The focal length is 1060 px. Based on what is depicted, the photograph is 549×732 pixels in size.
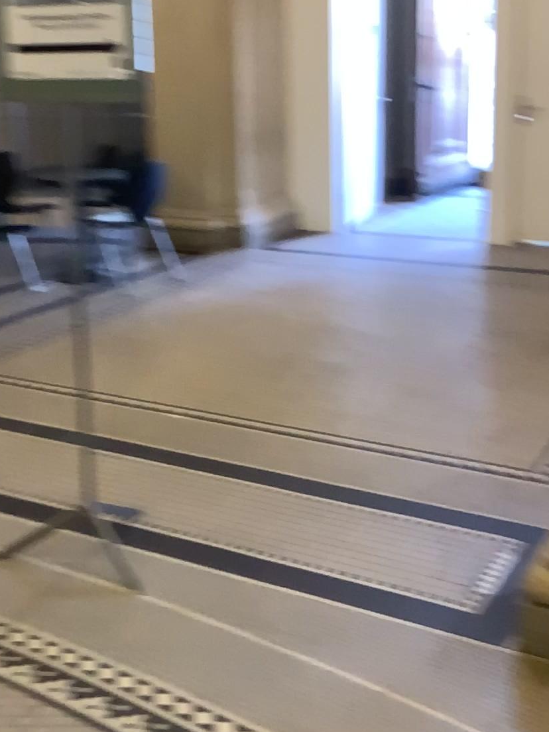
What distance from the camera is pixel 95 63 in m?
2.96

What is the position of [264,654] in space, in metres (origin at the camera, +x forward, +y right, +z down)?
(2.84, -0.03, 0.74)

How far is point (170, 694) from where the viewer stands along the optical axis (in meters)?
2.68

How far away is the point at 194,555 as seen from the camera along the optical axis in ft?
11.0

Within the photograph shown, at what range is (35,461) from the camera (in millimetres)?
4107

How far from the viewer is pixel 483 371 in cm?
494

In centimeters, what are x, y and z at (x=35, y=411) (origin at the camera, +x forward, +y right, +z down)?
(462, -104, 20)

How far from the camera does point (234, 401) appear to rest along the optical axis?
15.5 feet

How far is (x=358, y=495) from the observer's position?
377cm

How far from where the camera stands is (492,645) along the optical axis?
2.89m

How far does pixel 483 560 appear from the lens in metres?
3.31
